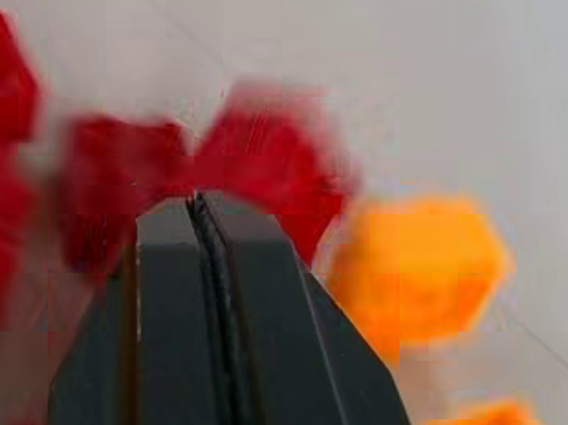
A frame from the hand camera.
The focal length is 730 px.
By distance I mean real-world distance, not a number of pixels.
**Question:** Can you measure point (413, 314) to point (273, 326)?
**Answer:** 9.6 cm

**Question:** What depth would a depth sensor at the camera report for point (273, 326)?
**Answer:** 6.6 cm

**Question:** i need the depth for point (301, 326)
**Answer:** 6.7 cm

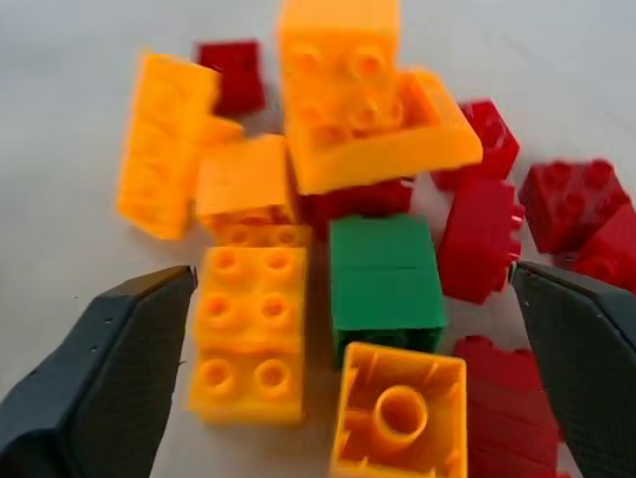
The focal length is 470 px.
**Question:** Can you measure the green block at (384, 277) to point (239, 240)?
**Answer:** 4.7 cm

**Question:** What depth would a depth sensor at the camera report for point (377, 24)?
**Answer:** 11.2 cm

**Question:** i need the depth for the orange-yellow oblong brick at (254, 329)
**Answer:** 12.0 cm

